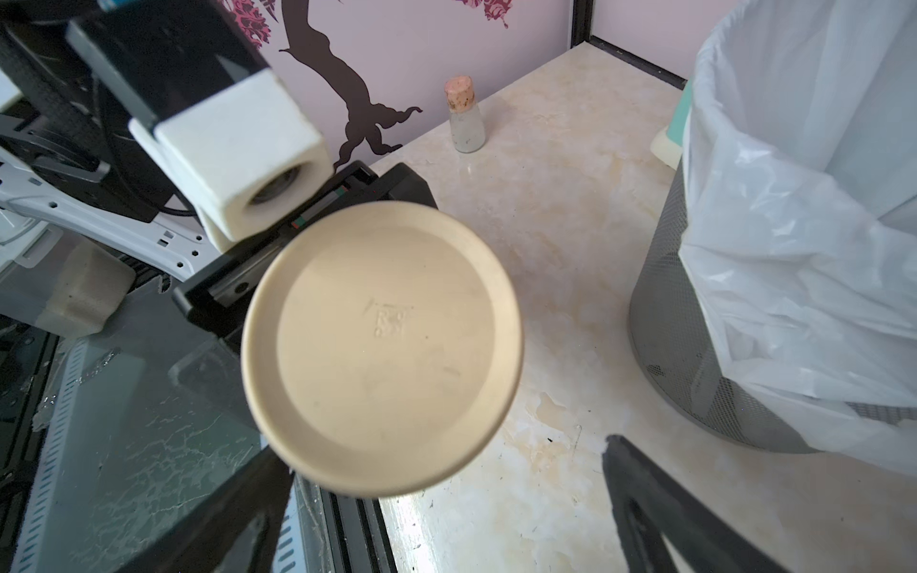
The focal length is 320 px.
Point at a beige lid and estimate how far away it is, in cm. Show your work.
Pixel: (383, 333)
Endpoints: (242, 365), (521, 332)
Apparent size = sqrt((521 - 242)^2 + (365 - 332)^2) = 281 px
True size: about 7.9 cm
Depth = focal length * true size / apparent size = 320 * 7.9 / 281 = 9.0 cm
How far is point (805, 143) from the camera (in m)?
0.256
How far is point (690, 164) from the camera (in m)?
0.177
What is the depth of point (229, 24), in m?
0.077
